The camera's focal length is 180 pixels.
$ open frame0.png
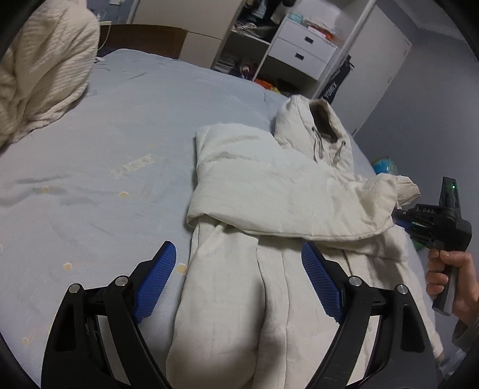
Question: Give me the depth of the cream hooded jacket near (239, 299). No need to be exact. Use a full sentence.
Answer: The camera is separated from the cream hooded jacket near (239, 299) by 5 in.

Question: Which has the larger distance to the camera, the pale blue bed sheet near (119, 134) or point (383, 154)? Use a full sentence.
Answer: Between point (383, 154) and the pale blue bed sheet near (119, 134), the one that lies farther from the camera is point (383, 154).

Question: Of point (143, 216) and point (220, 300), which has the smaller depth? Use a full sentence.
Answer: Checking point (143, 216) against point (220, 300), the one with less depth is point (220, 300).

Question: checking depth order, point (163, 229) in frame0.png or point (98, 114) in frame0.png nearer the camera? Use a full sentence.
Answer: Depth-wise, of point (163, 229) in frame0.png and point (98, 114) in frame0.png, the nearer is point (163, 229) in frame0.png.

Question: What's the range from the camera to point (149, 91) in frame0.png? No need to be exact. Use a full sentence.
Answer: Looking through the camera, point (149, 91) in frame0.png is about 17 in away.

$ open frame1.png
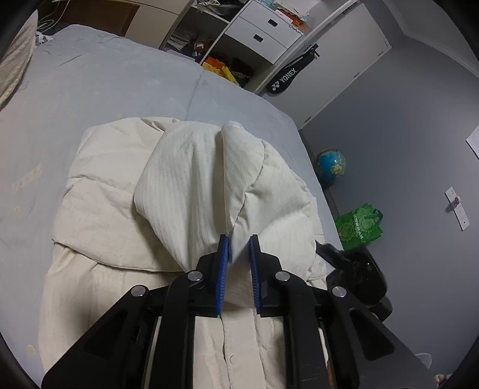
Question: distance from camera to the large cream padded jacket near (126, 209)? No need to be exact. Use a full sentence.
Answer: The z-distance from the camera to the large cream padded jacket near (126, 209) is 8 in.

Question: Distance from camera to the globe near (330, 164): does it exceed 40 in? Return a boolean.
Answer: true

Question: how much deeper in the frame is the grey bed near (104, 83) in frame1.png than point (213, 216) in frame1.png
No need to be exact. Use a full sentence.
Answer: Depth-wise, the grey bed near (104, 83) in frame1.png exceeds point (213, 216) in frame1.png by 7 in.

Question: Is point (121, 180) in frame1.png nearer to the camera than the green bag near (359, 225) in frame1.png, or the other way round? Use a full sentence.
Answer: Checking the green bag near (359, 225) in frame1.png against point (121, 180) in frame1.png, the one with less depth is point (121, 180) in frame1.png.

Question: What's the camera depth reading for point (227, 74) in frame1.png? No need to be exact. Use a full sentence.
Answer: From the look of it, point (227, 74) in frame1.png is 52 in from the camera.

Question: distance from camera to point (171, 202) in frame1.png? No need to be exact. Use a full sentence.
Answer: The scene depth at point (171, 202) in frame1.png is 7 in.

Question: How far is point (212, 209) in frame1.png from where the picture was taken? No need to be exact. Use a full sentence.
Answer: The scene depth at point (212, 209) in frame1.png is 6 in.

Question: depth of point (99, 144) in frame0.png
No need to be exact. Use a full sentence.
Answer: Along the camera's viewing axis, point (99, 144) in frame0.png is 9 in out.

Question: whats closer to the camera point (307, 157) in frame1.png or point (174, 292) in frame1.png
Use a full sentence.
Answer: Between point (307, 157) in frame1.png and point (174, 292) in frame1.png, the one more in the foreground is point (174, 292) in frame1.png.

